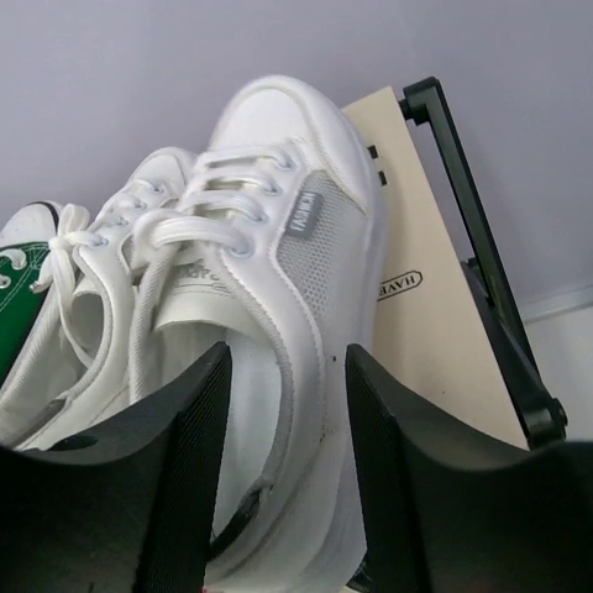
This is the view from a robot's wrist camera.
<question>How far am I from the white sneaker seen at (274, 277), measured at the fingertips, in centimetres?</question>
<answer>2.7 cm</answer>
